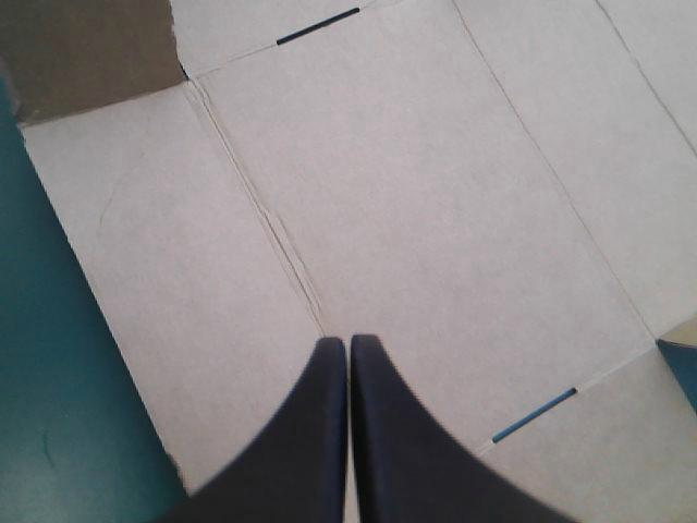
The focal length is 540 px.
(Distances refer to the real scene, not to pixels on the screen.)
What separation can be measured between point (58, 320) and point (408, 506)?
294 mm

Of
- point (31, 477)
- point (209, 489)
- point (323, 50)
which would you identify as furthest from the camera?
point (323, 50)

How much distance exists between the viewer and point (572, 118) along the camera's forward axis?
0.371 metres

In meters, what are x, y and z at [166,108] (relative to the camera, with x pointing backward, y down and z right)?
(-0.338, -0.079, -0.111)

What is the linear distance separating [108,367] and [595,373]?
0.287m

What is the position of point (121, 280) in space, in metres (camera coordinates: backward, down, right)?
(-0.311, 0.026, -0.128)

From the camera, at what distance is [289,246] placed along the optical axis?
1.075 feet

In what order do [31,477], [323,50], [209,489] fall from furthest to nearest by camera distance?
[323,50]
[31,477]
[209,489]

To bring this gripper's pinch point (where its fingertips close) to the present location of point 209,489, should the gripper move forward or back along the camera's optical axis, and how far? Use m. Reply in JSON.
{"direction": "back", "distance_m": 0.055}

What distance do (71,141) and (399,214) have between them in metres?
0.204

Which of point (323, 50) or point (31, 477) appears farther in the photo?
point (323, 50)

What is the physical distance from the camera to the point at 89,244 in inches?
12.32

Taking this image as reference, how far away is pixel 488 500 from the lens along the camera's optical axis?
61 millimetres

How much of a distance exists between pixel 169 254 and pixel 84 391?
86 millimetres

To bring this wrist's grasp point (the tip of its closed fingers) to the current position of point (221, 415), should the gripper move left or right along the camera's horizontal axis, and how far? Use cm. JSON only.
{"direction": "left", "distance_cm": 7.0}

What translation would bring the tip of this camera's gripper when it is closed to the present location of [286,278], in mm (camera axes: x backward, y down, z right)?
(-203, -5, -36)

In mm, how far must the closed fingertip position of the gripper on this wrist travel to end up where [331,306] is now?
203

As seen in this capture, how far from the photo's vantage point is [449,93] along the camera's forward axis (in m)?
0.364

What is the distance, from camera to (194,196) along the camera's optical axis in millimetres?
327

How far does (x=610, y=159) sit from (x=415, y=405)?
336 millimetres

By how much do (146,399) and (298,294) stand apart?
0.101m

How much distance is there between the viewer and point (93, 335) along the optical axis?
303 mm

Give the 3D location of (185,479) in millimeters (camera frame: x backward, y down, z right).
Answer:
(-291, 132, -85)

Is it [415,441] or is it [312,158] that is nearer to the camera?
[415,441]

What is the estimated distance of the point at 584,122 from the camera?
1.217 feet

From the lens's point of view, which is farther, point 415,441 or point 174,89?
point 174,89

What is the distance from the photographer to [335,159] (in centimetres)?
34.4
